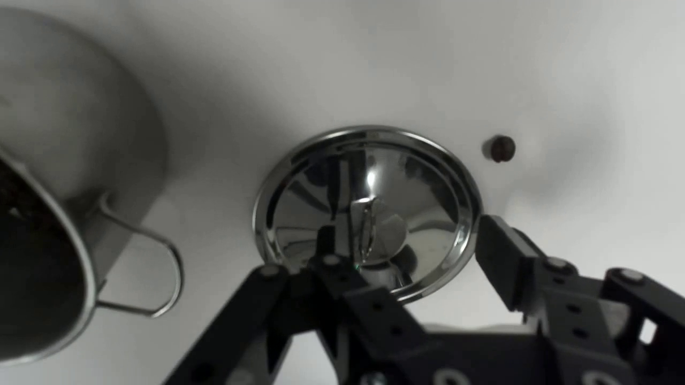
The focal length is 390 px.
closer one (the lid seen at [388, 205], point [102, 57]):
point [102, 57]
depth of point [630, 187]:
175 millimetres
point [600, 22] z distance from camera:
139 millimetres
